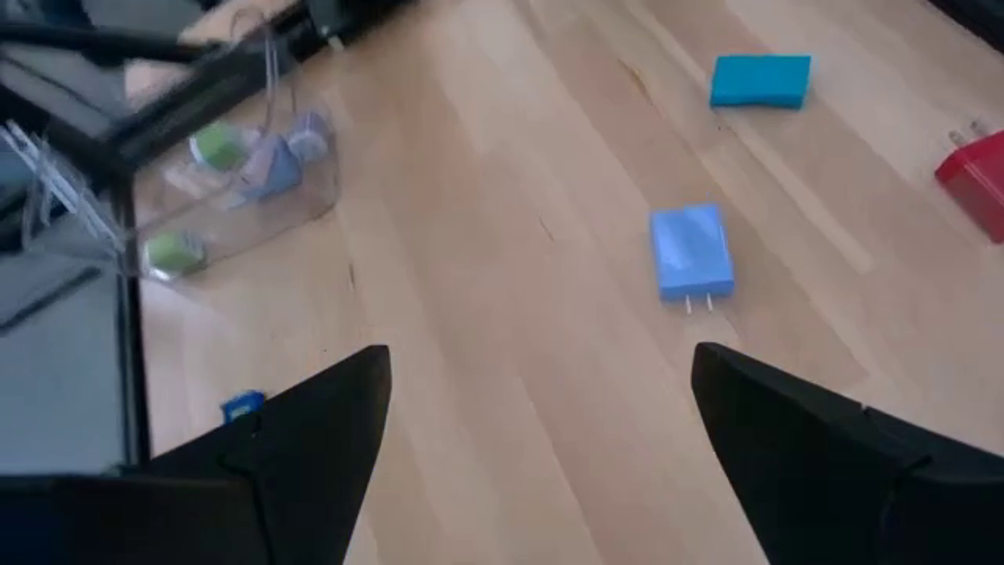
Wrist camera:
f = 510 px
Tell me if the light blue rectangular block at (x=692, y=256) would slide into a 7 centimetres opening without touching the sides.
yes

